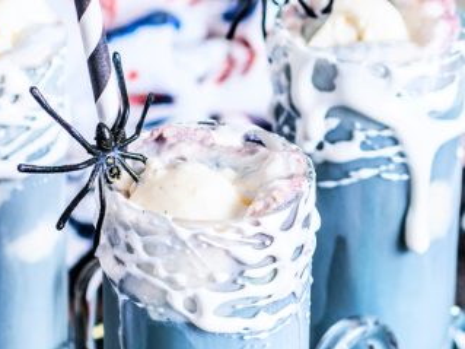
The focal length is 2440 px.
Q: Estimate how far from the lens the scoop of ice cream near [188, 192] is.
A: ~25.1 inches
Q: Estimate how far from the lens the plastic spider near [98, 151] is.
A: ~25.1 inches
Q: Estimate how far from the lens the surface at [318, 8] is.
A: ~29.1 inches
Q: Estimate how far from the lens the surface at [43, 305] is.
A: ~29.2 inches
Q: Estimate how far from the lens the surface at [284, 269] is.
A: ~25.1 inches
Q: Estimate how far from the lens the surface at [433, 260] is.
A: ~29.4 inches
